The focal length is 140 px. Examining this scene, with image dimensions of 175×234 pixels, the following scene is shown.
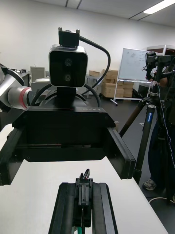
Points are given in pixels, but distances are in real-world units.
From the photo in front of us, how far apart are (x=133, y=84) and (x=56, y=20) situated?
3135mm

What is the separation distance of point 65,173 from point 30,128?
54.9 cm

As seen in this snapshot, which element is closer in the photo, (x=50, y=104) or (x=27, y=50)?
(x=50, y=104)

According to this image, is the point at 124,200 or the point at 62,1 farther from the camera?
the point at 62,1

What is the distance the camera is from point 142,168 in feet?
6.237

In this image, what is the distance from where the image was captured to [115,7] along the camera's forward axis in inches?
156.73

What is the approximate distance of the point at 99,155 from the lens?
0.175 m

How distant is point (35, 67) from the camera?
3.987m

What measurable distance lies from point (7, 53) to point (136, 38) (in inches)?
167.48

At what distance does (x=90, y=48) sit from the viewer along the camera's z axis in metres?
4.685

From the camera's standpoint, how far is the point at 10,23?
407.5 centimetres

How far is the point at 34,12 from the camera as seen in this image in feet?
13.483

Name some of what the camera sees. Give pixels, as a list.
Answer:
- small black plug [84, 191]

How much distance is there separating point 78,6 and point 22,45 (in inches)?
79.37

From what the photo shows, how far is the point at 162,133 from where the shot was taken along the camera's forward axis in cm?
88.1

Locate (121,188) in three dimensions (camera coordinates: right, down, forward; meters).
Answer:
(0.149, 0.299, 0.601)

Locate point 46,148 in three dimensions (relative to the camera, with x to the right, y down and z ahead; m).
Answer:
(-0.044, 0.036, 0.162)

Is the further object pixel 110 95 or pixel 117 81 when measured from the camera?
pixel 110 95
